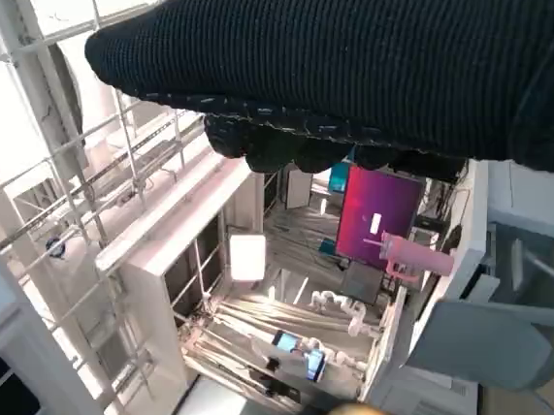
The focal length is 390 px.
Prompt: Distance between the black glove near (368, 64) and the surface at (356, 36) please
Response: 0.5 cm

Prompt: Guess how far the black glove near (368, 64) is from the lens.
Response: 6.1 cm

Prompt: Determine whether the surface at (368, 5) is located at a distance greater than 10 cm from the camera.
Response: No

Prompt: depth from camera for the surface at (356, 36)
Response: 6.1 cm

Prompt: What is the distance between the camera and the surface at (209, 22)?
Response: 7.0 cm

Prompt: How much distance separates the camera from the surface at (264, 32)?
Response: 6.6 cm

